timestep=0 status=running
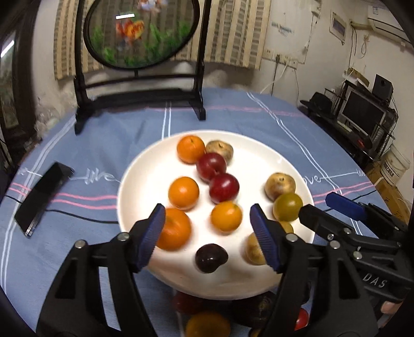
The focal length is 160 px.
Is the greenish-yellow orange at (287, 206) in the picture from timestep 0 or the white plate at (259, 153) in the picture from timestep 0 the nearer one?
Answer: That would be the greenish-yellow orange.
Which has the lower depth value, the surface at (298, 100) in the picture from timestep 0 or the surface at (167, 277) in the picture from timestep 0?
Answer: Should be the surface at (167, 277) in the picture from timestep 0.
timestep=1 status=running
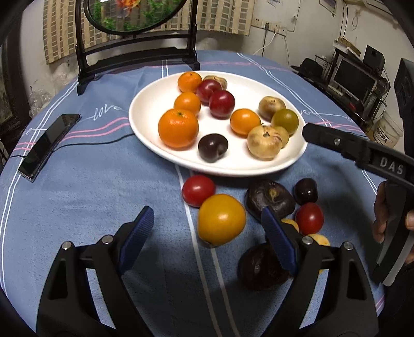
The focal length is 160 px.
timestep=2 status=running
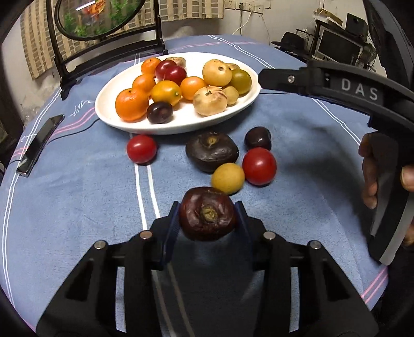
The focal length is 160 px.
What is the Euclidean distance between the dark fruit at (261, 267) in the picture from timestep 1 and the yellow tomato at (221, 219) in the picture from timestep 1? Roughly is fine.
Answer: roughly 5cm
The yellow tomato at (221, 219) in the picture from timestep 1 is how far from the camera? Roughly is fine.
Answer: 10cm.
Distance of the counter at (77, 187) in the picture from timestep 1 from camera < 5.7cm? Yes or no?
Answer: No.
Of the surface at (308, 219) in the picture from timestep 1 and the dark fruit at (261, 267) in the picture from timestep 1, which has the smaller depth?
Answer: The closer one is the dark fruit at (261, 267) in the picture from timestep 1.
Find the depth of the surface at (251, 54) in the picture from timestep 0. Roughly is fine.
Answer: Looks like 79cm.
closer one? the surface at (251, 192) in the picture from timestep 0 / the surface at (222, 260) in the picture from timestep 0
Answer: It's the surface at (222, 260) in the picture from timestep 0.
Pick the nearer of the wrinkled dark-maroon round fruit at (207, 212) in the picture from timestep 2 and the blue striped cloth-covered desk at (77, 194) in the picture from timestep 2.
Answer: It looks like the wrinkled dark-maroon round fruit is nearer.
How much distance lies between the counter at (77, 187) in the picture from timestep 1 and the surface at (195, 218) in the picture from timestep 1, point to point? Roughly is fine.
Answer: Straight line: 14cm.
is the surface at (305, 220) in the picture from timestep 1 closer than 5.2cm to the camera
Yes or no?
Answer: No.
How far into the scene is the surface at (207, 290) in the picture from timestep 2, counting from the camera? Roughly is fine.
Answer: 9cm, roughly.
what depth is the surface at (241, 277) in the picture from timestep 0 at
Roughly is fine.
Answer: Depth: 13cm.
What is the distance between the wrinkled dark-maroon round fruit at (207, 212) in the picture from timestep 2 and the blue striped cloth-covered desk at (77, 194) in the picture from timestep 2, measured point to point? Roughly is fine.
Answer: approx 14cm
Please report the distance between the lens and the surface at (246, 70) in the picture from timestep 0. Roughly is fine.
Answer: 95cm or so.
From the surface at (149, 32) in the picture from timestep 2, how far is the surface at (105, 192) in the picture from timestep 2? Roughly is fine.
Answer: About 113cm, straight-line.
